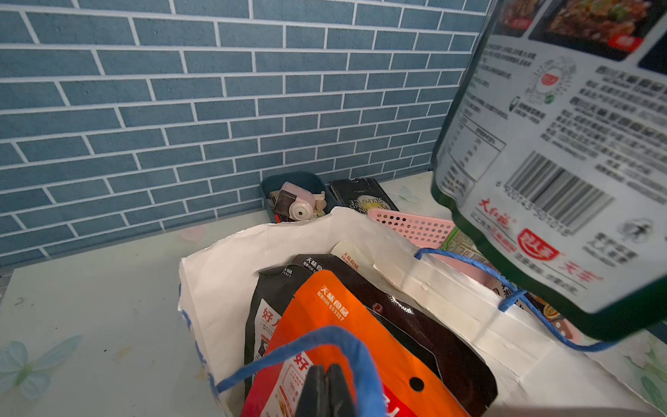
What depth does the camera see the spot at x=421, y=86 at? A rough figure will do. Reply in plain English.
Approximately 76 centimeters.
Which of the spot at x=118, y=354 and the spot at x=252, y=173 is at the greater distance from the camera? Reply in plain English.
the spot at x=252, y=173
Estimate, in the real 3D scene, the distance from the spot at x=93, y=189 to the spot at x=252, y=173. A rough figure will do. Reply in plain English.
Roughly 30 centimeters in a straight line.
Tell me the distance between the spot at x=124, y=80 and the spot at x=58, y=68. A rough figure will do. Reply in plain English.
Approximately 8 centimeters.
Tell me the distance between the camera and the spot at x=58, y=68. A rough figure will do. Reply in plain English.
38 centimeters from the camera.
